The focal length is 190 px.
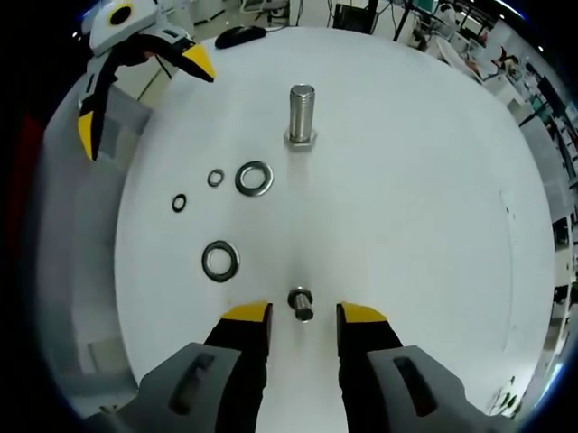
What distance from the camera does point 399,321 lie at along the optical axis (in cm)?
14.2

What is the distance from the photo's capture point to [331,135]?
18.9 cm

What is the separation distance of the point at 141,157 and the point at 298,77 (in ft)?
0.806

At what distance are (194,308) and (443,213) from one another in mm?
275

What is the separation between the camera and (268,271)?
6.07 inches

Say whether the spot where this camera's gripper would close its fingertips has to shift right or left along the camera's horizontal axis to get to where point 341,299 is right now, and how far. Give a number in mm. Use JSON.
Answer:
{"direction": "right", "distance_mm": 35}

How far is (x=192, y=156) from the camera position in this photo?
0.600 feet

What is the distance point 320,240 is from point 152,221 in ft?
0.578

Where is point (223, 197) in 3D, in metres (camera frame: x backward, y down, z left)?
(-0.171, -0.021, 0.068)

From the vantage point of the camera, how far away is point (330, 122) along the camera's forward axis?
7.65 inches

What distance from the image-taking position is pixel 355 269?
15.5cm

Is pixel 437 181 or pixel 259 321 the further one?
pixel 437 181

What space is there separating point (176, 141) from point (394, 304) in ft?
0.979

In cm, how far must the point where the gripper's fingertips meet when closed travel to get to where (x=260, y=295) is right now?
4.1

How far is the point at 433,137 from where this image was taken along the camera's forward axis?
19.7 centimetres

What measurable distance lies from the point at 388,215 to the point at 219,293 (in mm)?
170

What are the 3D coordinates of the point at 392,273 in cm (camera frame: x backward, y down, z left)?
(-15.4, 5.0, -8.8)

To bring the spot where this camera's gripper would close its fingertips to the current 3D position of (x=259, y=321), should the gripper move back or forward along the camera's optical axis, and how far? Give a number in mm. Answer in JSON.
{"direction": "back", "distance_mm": 42}

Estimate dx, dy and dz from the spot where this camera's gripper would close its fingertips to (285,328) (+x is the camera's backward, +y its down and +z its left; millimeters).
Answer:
(-16, 30, 12)

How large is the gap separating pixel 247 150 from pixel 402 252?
0.599 feet

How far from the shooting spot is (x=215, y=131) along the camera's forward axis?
7.54 inches

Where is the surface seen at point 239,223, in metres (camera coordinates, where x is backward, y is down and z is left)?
(-0.164, 0.004, 0.049)

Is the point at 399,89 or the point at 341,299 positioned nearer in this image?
the point at 341,299

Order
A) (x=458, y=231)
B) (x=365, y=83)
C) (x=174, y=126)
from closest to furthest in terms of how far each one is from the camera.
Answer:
(x=458, y=231), (x=174, y=126), (x=365, y=83)

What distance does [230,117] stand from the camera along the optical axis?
19.7cm

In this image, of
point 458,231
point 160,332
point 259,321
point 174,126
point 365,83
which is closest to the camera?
point 259,321

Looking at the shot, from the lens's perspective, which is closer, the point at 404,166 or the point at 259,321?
the point at 259,321
